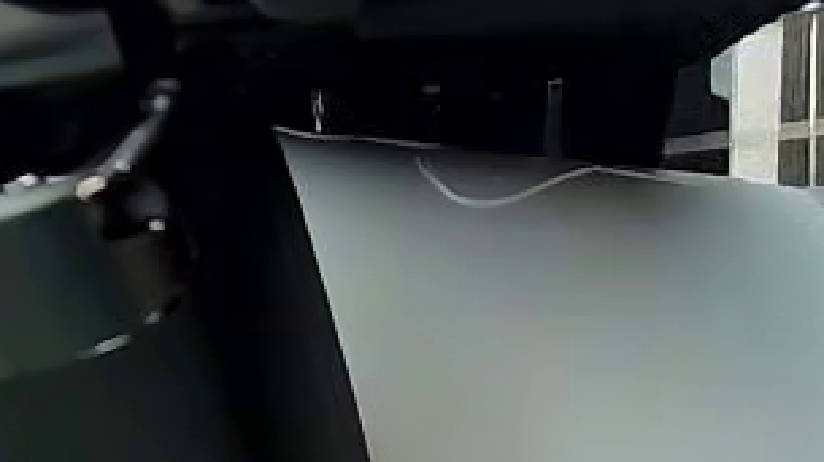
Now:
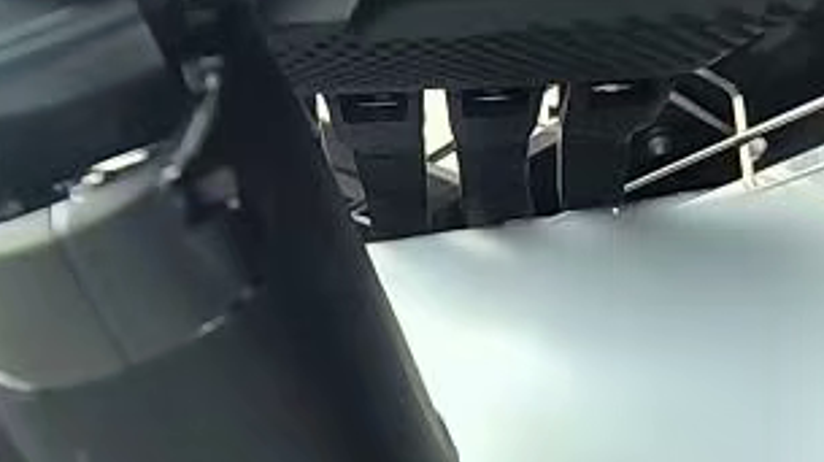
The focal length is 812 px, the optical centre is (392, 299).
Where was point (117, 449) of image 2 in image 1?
on the gripper
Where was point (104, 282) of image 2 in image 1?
moved
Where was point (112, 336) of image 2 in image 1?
moved
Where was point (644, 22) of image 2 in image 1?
on the gripper
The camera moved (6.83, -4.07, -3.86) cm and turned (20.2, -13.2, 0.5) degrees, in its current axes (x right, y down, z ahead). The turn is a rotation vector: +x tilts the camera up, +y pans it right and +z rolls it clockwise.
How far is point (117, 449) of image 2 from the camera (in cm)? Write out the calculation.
In image 1: it moves with the camera, so can't triangulate
Depth by eye ≈ 6.5 cm
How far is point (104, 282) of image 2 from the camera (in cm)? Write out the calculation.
In image 1: it moved, so can't triangulate
Depth by eye ≈ 5.8 cm
